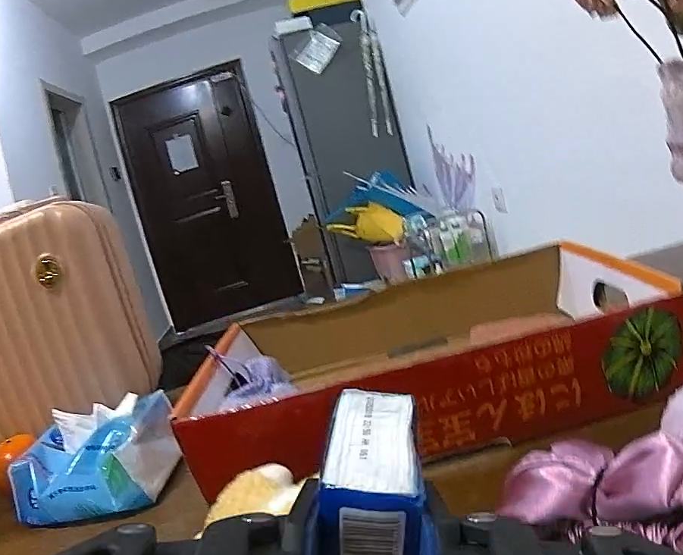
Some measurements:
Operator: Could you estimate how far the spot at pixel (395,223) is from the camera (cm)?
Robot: approximately 259.8 cm
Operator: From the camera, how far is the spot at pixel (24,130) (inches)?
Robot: approximately 106.5 in
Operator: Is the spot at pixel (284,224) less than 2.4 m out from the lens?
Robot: no
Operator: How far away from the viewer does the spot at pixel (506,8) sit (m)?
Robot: approximately 1.421 m
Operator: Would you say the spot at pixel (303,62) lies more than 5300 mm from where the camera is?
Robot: no
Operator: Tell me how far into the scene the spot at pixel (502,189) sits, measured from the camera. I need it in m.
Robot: approximately 1.862 m
